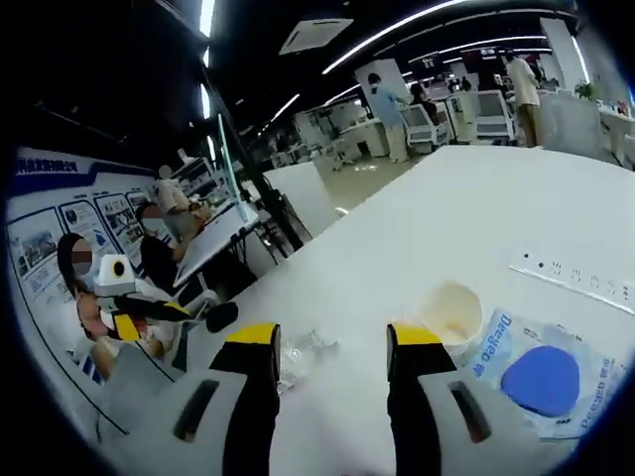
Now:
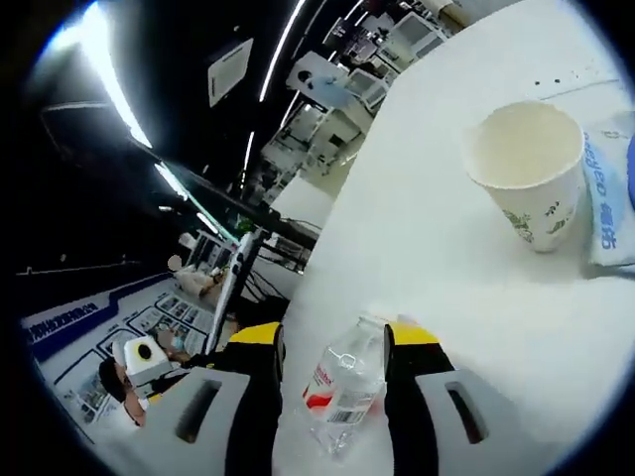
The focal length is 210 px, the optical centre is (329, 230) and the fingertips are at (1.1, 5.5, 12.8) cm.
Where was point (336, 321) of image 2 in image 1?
[290, 319]
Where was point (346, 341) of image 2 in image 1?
[295, 340]
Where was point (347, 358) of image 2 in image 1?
[295, 352]
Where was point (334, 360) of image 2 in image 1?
[286, 349]
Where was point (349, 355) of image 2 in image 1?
[297, 350]
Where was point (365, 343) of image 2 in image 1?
[308, 348]
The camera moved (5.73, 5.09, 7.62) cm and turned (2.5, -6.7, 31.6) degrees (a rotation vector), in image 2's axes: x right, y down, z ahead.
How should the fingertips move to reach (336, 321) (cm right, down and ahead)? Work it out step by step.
In image 1: (290, 319)
Lens distortion: small
Corrected for the turn = (290, 319) rotated by (-2.5, 6.7, -31.6) degrees = (369, 330)
Parallax in x = 369 - 336 = 33 px
Pixels from centre = 369 - 329 = 40 px
Depth = (focal length * move right - pixels from centre * move ahead) / parallax = (210 * 5.73 - 40 * 7.62) / 33 = (1203.3 - 304.8) / 33 = 898.5 / 33 = 27.2 cm
Right of the camera: about 1.0 cm
Down from the camera: about 12.7 cm
From the fingertips = (right, down, depth) - fingertips = (1.0, 12.7, 27.2) - (1.1, 5.5, 12.8) = (-0.1, 7.2, 14.4) cm
Between the fingers? no
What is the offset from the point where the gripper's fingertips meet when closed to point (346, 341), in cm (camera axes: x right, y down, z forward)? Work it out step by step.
In image 1: (295, 340)
Lens distortion: too large to triangulate
Estimated depth: about 15.9 cm
Right of the camera: about 1.5 cm
Down from the camera: about 9.4 cm
From the fingertips = (right, down, depth) - fingertips = (1.5, 9.4, 15.9) - (1.1, 5.5, 12.8) = (0.4, 3.9, 3.1) cm
Between the fingers? no
